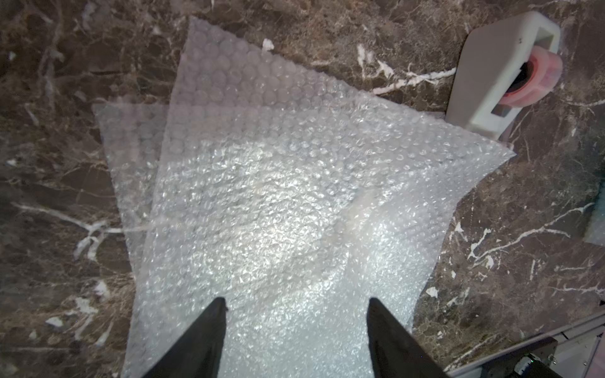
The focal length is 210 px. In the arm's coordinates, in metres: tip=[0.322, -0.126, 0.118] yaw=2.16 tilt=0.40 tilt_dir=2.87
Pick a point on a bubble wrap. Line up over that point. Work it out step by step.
Bubble wrap: at (279, 196)
Going straight down, the gripper lands at: (260, 223)
Gap right in the picture ~ 0.017 m
Gap up in the picture ~ 0.022 m
Picture right, in the arm's axes = (cos(yaw), sin(yaw)) = (cos(2.16), sin(2.16)) = (-0.556, 0.831)
Picture up, in the arm's axes = (-sin(yaw), cos(yaw)) = (-0.831, -0.556)
Move = gap right * picture right + gap up * picture up = 0.017 * (-0.556, 0.831) + 0.022 * (-0.831, -0.556) = (-0.028, 0.002) m
Target = tip + move = (0.322, -0.126) + (-0.028, 0.002) = (0.294, -0.124) m
Distance to move = sqrt((-0.028)**2 + 0.002**2) = 0.028 m
Already lined up (within 0.02 m)? 0.028 >= 0.02, so no
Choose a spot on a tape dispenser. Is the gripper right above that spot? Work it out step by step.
Tape dispenser: at (501, 75)
Going straight down, the gripper lands at: (260, 223)
Gap right in the picture ~ 0.213 m
Gap up in the picture ~ 0.120 m
Picture right, in the arm's axes = (cos(yaw), sin(yaw)) = (cos(2.16), sin(2.16)) = (-0.556, 0.831)
Picture up, in the arm's axes = (-sin(yaw), cos(yaw)) = (-0.831, -0.556)
Move = gap right * picture right + gap up * picture up = 0.213 * (-0.556, 0.831) + 0.120 * (-0.831, -0.556) = (-0.218, 0.110) m
Target = tip + move = (0.322, -0.126) + (-0.218, 0.110) = (0.104, -0.016) m
Distance to move = sqrt((-0.218)**2 + 0.110**2) = 0.244 m
Lined up (within 0.02 m)? 0.244 >= 0.02, so no
